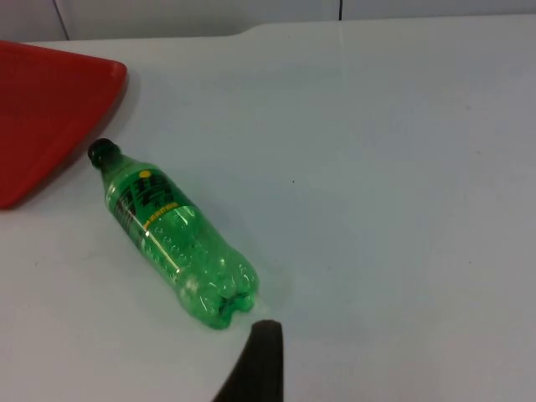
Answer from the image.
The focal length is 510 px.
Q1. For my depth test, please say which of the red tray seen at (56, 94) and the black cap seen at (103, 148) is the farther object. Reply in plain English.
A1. The more distant is the red tray.

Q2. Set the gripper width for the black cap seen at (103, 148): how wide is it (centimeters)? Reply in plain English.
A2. That'd be about 2.9 centimeters.

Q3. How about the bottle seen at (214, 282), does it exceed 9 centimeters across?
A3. no

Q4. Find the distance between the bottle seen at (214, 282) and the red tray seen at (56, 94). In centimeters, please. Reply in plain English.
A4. Estimated: 37.6 centimeters.

